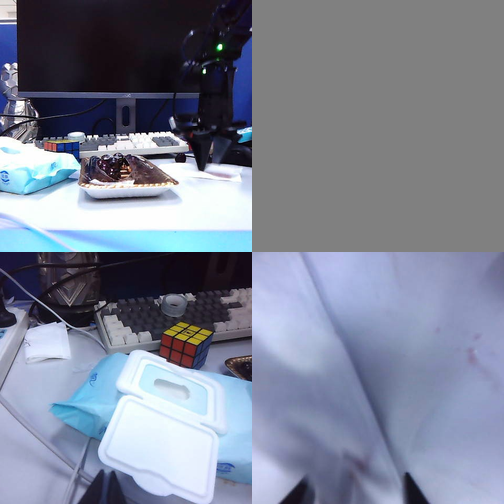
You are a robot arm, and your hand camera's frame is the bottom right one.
Looking through the camera, the white sheet near column 369, row 370 is about four inches away.
Looking through the camera, the surface at column 478, row 360 is about four inches away.
Looking through the camera, the surface at column 408, row 318 is about four inches away.
